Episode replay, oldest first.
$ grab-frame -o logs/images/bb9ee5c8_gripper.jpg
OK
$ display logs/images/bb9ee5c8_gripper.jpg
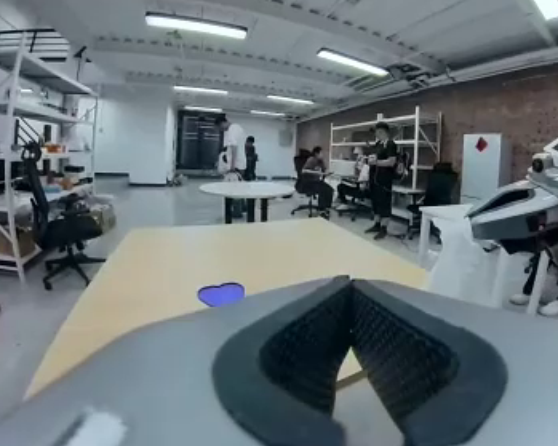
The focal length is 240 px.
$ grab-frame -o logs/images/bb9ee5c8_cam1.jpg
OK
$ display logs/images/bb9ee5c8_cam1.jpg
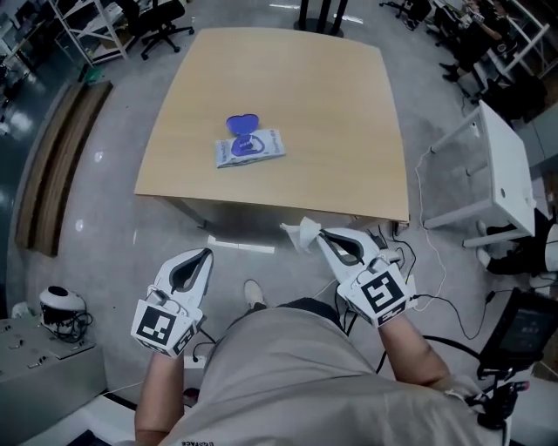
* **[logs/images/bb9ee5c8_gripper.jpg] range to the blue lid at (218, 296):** 0.59 m.
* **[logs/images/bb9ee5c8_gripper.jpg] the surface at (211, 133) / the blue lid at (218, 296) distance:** 6.55 m.
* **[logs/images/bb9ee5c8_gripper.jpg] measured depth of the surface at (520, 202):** 0.18 m.
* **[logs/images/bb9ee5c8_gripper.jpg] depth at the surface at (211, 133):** 6.38 m.
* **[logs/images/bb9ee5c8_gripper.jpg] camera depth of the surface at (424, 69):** 2.96 m.
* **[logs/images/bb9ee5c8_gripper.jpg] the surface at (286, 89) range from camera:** 5.33 m.
